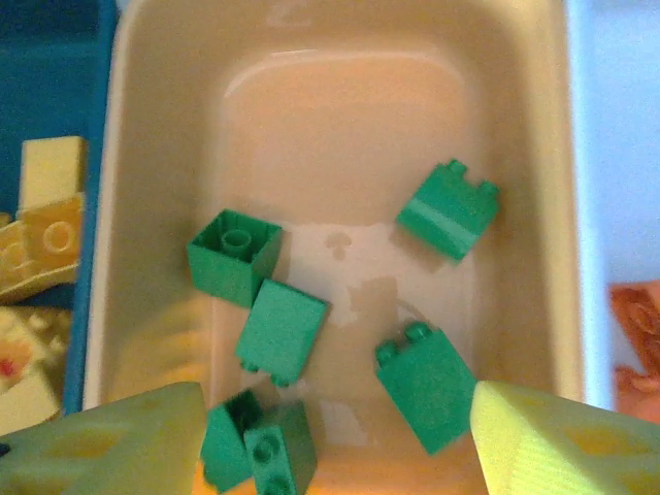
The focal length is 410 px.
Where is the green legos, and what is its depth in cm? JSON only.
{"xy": [279, 334], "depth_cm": 18.1}
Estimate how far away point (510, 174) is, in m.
0.163
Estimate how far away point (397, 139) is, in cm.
19.9
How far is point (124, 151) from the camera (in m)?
0.153
